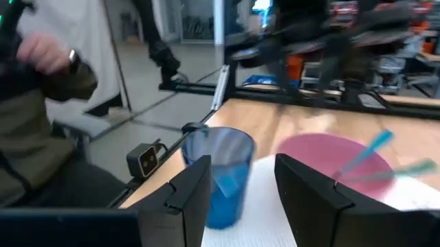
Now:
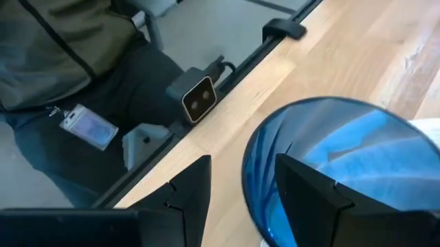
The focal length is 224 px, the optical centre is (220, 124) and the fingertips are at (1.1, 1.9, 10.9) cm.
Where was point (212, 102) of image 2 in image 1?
[156, 165]
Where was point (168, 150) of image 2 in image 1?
[128, 197]
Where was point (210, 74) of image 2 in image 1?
[153, 145]
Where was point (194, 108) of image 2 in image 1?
[145, 166]
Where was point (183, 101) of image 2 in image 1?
[139, 158]
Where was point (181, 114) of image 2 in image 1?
[137, 171]
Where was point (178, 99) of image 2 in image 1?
[135, 157]
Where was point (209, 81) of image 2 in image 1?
[153, 149]
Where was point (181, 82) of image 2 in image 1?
[135, 150]
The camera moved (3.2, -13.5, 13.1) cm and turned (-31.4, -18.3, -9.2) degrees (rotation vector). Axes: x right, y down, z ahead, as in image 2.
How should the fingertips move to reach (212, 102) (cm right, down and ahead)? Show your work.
Match in image 1: (156, 165)
Lens distortion: small
Without the rotation = (156, 165) rotated by (31.4, 18.3, 9.2) degrees = (234, 33)
Shift in y = 33 - 102 = -69 px
Pixels from centre = 33 - 124 = -91 px
Depth = (focal length * move down - pixels from centre * move ahead) / shift = (224 * (-13.5) - (-91) * 13.1) / (-69) = (-3024 - (-1192.1)) / (-69) = -1831.9 / (-69) = 26.5 cm
Right of the camera = (x - centre x) * depth / focal length = (212 - 220) * 26.5 / 224 = -0.9 cm
Down from the camera = (y - centre y) * depth / focal length = (102 - 124) * 26.5 / 224 = -2.6 cm
From the fingertips = (right, down, depth) - fingertips = (-0.9, -2.6, 26.5) - (1.1, 1.9, 10.9) = (-2.0, -4.5, 15.6) cm
Is that point where the fingertips would close? no
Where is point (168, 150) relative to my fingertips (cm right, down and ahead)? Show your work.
Match in image 1: (128, 197)
Lens distortion: small
Without the rotation = (128, 197) rotated by (31.4, 18.3, 9.2) degrees = (206, 61)
Shift in y = 61 - 150 = -89 px
Pixels from centre = 61 - 124 = -63 px
Depth = (focal length * move down - pixels from centre * move ahead) / shift = (224 * (-13.5) - (-63) * 13.1) / (-89) = (-3024 - (-825.3)) / (-89) = -2198.7 / (-89) = 24.7 cm
Right of the camera = (x - centre x) * depth / focal length = (168 - 220) * 24.7 / 224 = -5.7 cm
Down from the camera = (y - centre y) * depth / focal length = (150 - 124) * 24.7 / 224 = 2.9 cm
From the fingertips = (right, down, depth) - fingertips = (-5.7, 2.9, 24.7) - (1.1, 1.9, 10.9) = (-6.8, 1.0, 13.8) cm
Is that point where the fingertips would close? no
